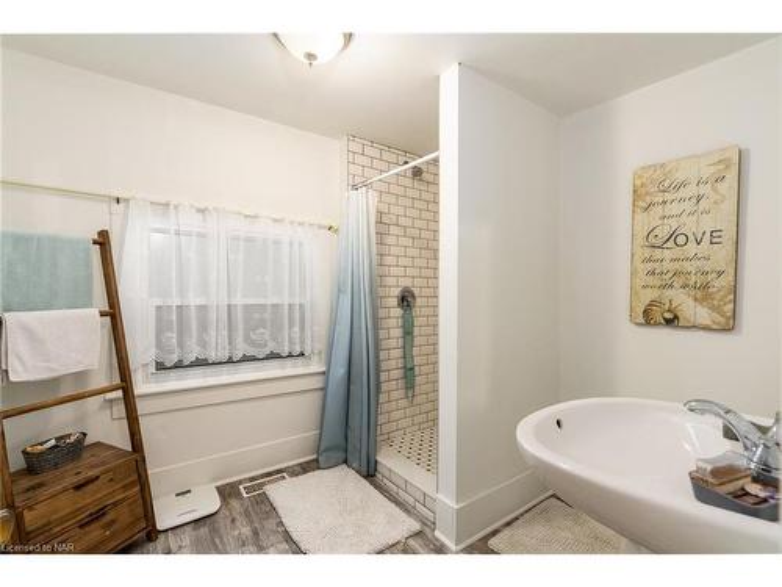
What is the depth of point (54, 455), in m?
1.472
